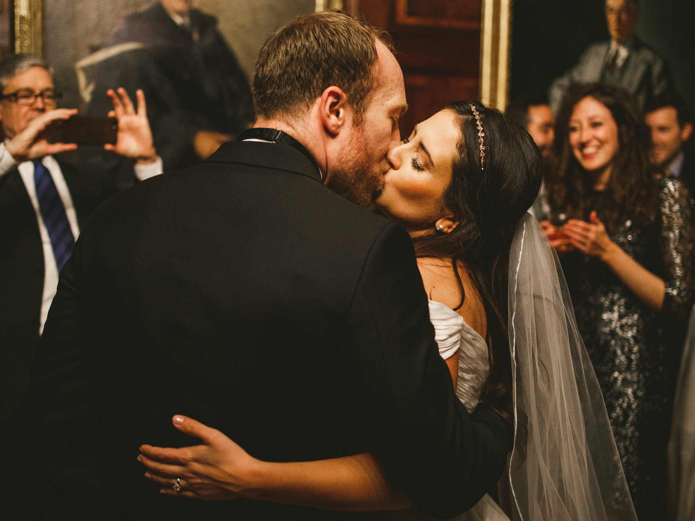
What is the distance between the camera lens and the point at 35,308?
2.30m

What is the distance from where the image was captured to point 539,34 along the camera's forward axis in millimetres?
3995

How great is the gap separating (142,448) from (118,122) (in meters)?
1.82

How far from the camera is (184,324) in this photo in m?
1.06

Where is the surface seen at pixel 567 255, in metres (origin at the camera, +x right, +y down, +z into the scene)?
(0.94, -0.02, 2.89)

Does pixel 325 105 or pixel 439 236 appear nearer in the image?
pixel 325 105

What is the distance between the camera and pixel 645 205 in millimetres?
2758

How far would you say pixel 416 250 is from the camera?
1.60m

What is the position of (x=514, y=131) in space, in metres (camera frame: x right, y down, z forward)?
(0.40, -0.31, 1.62)

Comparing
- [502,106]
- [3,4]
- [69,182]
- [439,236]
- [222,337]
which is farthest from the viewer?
[502,106]

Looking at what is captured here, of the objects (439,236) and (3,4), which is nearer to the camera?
(439,236)

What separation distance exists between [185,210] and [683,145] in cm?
382

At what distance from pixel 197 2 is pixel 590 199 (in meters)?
2.15

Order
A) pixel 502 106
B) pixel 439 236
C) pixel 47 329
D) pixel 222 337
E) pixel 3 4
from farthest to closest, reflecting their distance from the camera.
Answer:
pixel 502 106, pixel 3 4, pixel 439 236, pixel 47 329, pixel 222 337

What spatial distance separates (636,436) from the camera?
2701 millimetres

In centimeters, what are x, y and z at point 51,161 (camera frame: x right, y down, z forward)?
(-115, -38, 256)

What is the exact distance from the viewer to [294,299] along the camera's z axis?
1016 millimetres

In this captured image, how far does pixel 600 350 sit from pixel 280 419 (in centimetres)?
202

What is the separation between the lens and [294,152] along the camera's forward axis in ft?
3.84

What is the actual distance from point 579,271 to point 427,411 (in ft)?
6.58

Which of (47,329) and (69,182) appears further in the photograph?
(69,182)

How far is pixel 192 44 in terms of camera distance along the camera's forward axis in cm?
338

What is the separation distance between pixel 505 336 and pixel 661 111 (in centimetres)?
296
